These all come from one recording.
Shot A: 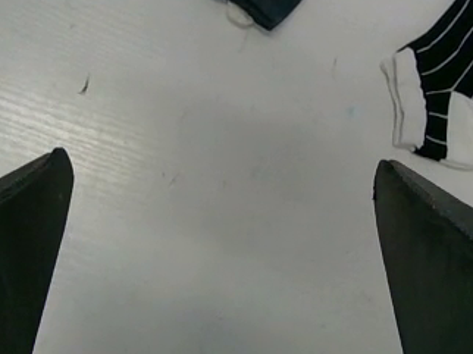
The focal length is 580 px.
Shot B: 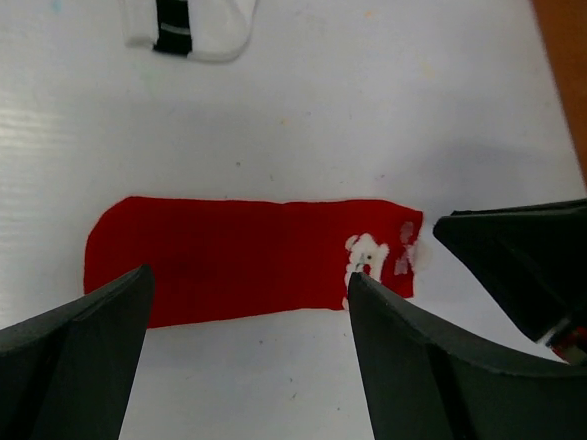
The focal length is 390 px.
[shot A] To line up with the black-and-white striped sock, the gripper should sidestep right.
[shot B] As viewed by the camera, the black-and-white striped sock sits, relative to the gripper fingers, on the left.
